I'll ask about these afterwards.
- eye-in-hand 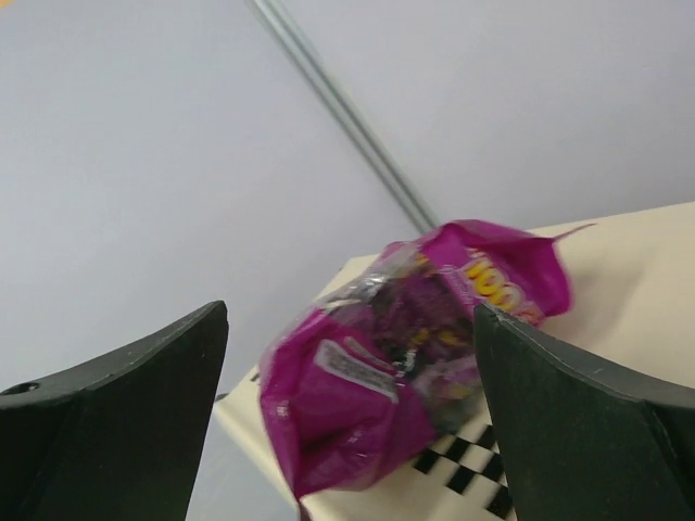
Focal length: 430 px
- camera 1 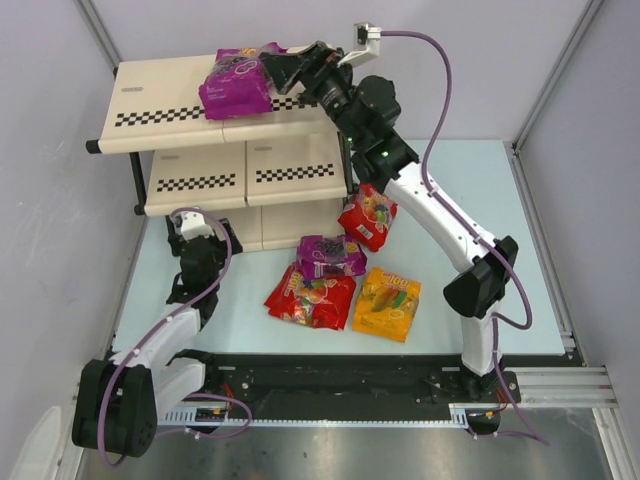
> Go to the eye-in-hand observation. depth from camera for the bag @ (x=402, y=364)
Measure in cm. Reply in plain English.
That's 22.1 cm.
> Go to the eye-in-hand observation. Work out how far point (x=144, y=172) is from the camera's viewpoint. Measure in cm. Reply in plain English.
The camera is 54.9 cm from point (x=144, y=172).
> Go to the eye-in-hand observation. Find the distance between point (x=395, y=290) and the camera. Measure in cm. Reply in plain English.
Approximately 21.8 cm.
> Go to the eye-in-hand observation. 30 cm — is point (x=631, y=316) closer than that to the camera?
Yes.
